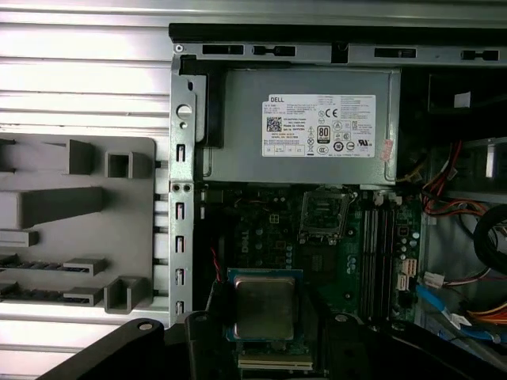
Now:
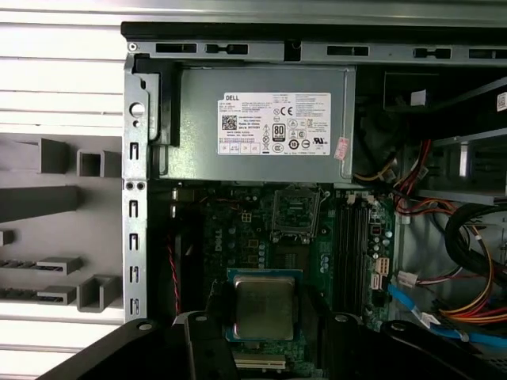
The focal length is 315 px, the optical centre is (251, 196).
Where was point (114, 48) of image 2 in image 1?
[140, 49]
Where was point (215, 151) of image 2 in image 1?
[259, 153]
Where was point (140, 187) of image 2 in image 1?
[187, 189]
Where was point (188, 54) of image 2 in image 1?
[235, 55]
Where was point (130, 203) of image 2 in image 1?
[176, 205]
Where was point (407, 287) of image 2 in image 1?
[433, 288]
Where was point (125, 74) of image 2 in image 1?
[172, 75]
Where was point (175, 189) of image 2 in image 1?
[203, 190]
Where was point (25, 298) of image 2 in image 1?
[51, 300]
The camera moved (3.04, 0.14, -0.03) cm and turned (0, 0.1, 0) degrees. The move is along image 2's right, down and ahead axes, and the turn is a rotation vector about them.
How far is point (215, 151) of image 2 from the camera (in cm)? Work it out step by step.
In image 1: (259, 153)
Lens distortion: small
Without the rotation = (259, 153) rotated by (0, -0.1, 0) degrees = (258, 153)
Shift in x = 258 - 215 = 43 px
Pixels from centre = 258 - 251 = 7 px
Depth = (focal length × move right - pixels from centre × move ahead) / shift = (315 × 3.04 - 7 × (-0.03)) / 43 = (957.6 - (-0.21)) / 43 = 957.81 / 43 = 22.3 cm
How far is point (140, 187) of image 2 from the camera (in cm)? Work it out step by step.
In image 1: (187, 189)
Lens distortion: small
Without the rotation = (187, 189) rotated by (0, -0.1, 0) degrees = (186, 189)
Shift in x = 186 - 140 = 46 px
Pixels from centre = 186 - 251 = -65 px
Depth = (focal length × move right - pixels from centre × move ahead) / shift = (315 × 3.04 - (-65) × (-0.03)) / 46 = (957.6 - 1.95) / 46 = 955.65 / 46 = 20.8 cm
